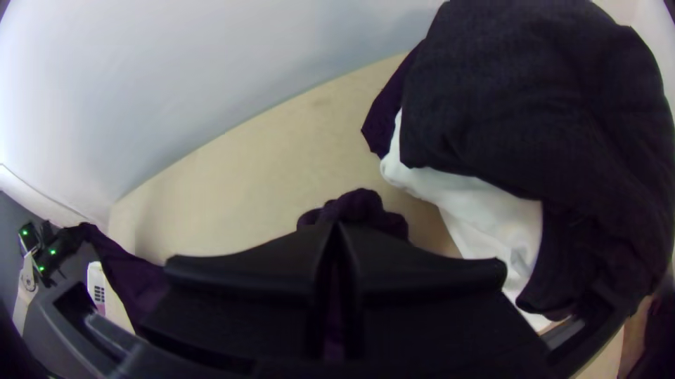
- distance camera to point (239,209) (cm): 33.4
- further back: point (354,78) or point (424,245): point (354,78)
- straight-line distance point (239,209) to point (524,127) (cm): 35.1
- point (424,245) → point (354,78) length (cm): 26.5
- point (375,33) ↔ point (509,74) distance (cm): 32.8
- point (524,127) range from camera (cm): 9.3
